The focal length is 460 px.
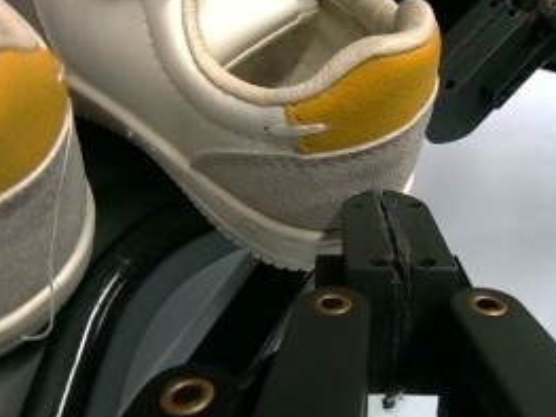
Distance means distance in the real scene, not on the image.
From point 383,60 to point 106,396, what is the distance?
0.10m

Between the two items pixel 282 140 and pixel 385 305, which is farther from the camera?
pixel 282 140

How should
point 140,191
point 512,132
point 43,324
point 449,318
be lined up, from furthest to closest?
point 512,132, point 140,191, point 43,324, point 449,318

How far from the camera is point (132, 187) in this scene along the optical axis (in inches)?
5.80

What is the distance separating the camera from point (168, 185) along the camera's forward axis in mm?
151

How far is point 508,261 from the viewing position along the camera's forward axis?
0.26 meters

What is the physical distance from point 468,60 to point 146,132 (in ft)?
0.29

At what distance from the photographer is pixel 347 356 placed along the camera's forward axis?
57mm

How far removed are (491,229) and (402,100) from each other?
8.08 inches

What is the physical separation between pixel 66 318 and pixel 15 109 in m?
0.06

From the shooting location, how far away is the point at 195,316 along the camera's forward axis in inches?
9.57

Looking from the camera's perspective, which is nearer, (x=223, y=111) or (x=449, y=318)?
(x=449, y=318)

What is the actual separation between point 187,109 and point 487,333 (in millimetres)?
81

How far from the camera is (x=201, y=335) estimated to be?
9.17 inches

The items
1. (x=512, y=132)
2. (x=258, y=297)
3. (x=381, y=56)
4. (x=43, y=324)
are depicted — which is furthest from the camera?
(x=512, y=132)

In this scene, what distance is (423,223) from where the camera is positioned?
85 mm

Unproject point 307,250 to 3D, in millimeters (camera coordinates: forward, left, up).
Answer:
(118, -8, -11)

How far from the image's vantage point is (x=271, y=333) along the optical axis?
22.4 centimetres

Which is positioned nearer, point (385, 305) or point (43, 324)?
point (385, 305)

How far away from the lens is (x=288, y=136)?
0.335ft

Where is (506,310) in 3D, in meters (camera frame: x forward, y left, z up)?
(0.063, -0.033, -0.015)

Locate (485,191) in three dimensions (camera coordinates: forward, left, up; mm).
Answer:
(293, -139, 11)
